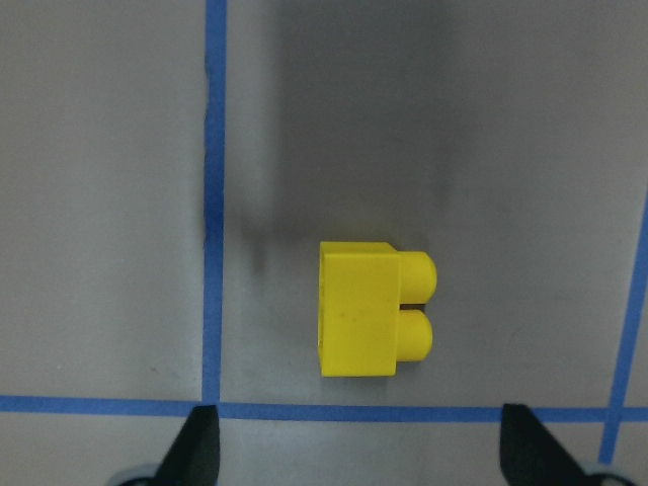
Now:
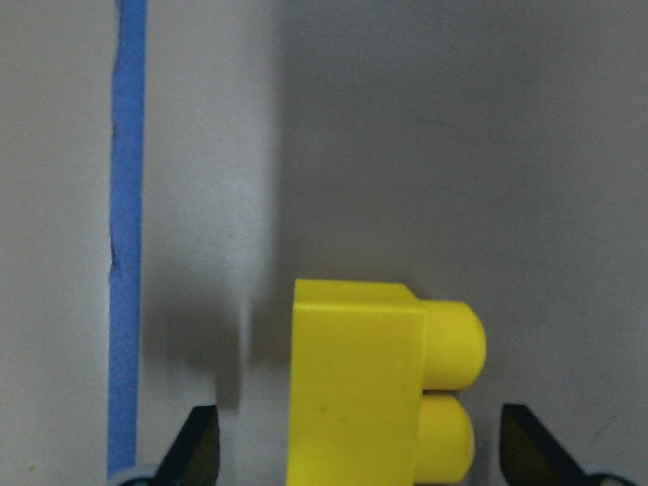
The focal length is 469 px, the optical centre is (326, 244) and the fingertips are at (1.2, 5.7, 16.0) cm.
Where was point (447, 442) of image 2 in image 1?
[416, 336]
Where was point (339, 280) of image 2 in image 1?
[347, 240]
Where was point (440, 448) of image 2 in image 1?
[412, 338]
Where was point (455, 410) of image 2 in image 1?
[420, 316]
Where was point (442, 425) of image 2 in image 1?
[413, 325]
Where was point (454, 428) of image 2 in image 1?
[420, 327]
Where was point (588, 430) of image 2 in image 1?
[507, 332]
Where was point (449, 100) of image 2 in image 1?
[410, 127]
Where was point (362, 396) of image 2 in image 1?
[365, 307]
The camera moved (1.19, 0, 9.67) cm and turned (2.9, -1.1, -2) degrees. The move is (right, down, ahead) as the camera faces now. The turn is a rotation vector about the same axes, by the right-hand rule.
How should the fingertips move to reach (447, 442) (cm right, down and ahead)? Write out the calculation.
Match in image 1: (416, 336)
Lens distortion: small
Corrected for the turn = (416, 336) rotated by (-2.9, 1.1, 2) degrees = (423, 365)
Parallax in y = 365 - 442 = -77 px
Pixels from centre = 365 - 244 = 121 px
Depth = (focal length · move down - pixels from centre · move ahead) / parallax = (469 · 0 - 121 · 9.67) / (-77) = (0 - 1170.07) / (-77) = -1170.07 / (-77) = 15.2 cm
Right of the camera = (x - centre x) · depth / focal length = (447 - 326) · 15.2 / 469 = 3.9 cm
Down from the camera = (y - centre y) · depth / focal length = (442 - 244) · 15.2 / 469 = 6.4 cm
Offset = (right, down, depth) - fingertips = (3.9, 6.4, 15.2) - (1.2, 5.7, 16.0) = (2.7, 0.7, -0.8) cm
Is that point where the fingertips would close? maybe
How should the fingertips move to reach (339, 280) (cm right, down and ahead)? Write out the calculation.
Match in image 1: (347, 240)
Lens distortion: small, but the parallax is too slight for a reliable depth
Depth ≈ 16.2 cm
Right of the camera = (x - centre x) · depth / focal length = (339 - 326) · 16.2 / 469 = 0.4 cm
Down from the camera = (y - centre y) · depth / focal length = (280 - 244) · 16.2 / 469 = 1.2 cm
Offset = (right, down, depth) - fingertips = (0.4, 1.2, 16.2) - (1.2, 5.7, 16.0) = (-0.8, -4.5, 0.2) cm
Is that point where the fingertips would close? no
